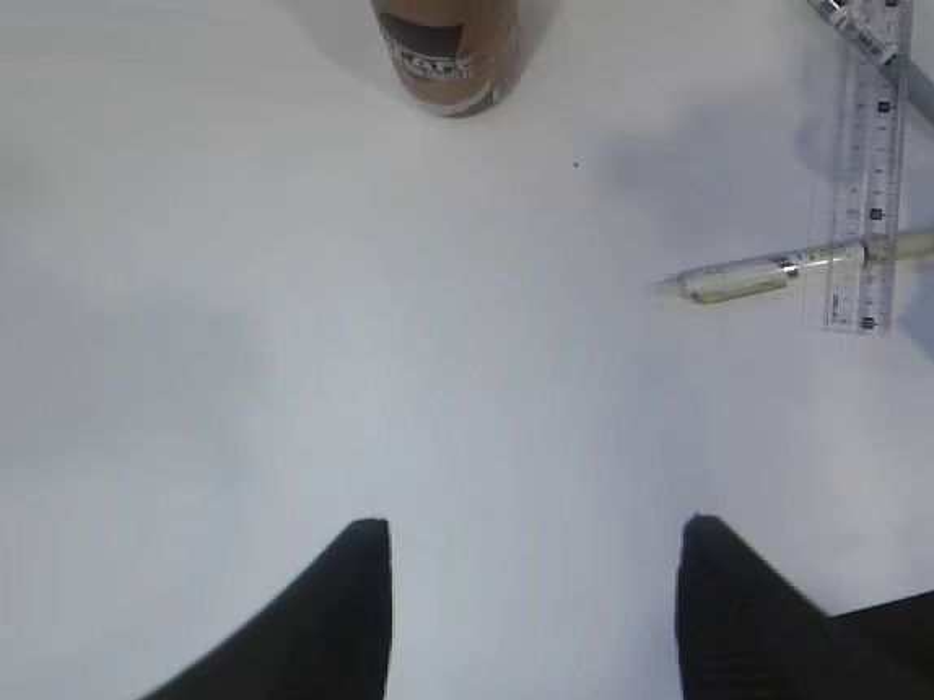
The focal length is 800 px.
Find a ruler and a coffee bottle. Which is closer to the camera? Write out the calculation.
Ruler: at (872, 101), depth ≈ 37.5 cm
Coffee bottle: at (453, 48), depth ≈ 30.6 cm
Comparison: 30.6 < 37.5
Closer: coffee bottle
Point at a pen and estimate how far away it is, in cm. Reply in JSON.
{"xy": [928, 96], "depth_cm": 37.3}
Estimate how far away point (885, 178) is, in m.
0.373
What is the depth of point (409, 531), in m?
0.368
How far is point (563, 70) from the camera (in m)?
0.381
